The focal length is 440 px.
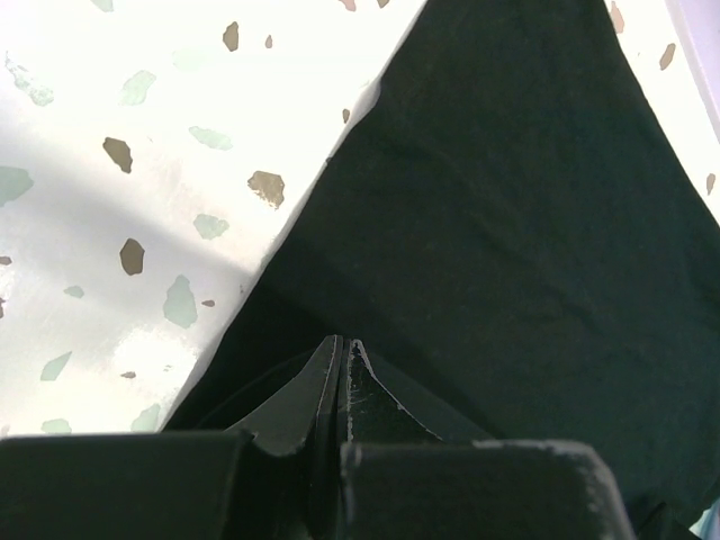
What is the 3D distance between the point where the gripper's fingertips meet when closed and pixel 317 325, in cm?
6.5

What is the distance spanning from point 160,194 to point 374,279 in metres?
0.104

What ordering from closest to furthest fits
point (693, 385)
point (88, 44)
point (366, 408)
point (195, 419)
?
point (366, 408)
point (88, 44)
point (195, 419)
point (693, 385)

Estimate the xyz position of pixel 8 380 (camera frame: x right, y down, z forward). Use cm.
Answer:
(-13.0, 3.9, 15.7)

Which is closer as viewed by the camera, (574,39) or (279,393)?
(279,393)

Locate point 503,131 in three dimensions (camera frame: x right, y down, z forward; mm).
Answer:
(73, -77, 235)

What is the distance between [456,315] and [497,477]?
22.5 centimetres

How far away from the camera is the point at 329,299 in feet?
0.691

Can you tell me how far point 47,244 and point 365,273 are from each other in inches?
5.07

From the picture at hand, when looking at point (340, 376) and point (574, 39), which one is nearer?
point (340, 376)

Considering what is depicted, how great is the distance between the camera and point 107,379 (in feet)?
0.565

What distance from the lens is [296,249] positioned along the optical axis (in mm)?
196

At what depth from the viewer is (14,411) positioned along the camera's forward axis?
0.160 m

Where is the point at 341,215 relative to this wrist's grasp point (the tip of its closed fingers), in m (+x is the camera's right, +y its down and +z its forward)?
(-0.004, -0.051, 0.055)

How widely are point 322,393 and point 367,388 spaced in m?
0.010

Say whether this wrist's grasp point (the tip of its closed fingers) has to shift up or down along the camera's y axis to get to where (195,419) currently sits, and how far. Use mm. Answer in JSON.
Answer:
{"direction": "down", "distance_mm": 40}

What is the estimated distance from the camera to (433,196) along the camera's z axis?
0.224 m

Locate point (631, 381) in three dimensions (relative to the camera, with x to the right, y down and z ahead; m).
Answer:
(0.225, 0.092, 0.369)

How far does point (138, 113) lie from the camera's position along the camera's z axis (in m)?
0.155

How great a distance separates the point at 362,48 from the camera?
0.618 feet

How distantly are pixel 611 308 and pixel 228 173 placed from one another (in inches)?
11.43

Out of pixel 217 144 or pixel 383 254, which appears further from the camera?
pixel 383 254

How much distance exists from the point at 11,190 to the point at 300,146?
103 millimetres

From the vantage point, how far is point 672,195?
329mm

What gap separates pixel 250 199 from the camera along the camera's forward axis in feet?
0.597

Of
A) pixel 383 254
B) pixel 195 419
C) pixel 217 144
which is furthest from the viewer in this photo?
pixel 383 254

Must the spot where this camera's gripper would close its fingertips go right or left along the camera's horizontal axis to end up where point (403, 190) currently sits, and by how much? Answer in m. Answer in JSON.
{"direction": "right", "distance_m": 0.026}
